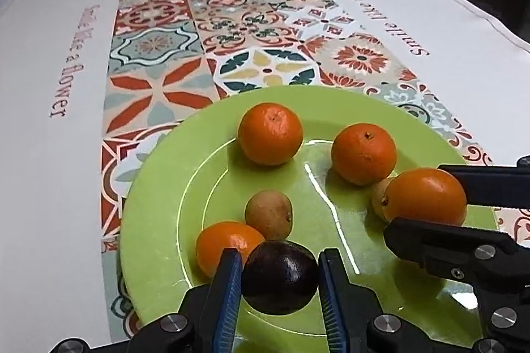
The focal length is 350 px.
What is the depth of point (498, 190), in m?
0.131
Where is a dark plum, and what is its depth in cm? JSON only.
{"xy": [280, 278], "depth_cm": 11.2}
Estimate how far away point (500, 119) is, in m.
0.291
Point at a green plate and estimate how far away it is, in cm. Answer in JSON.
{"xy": [153, 193], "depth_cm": 19.2}
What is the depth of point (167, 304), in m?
0.151
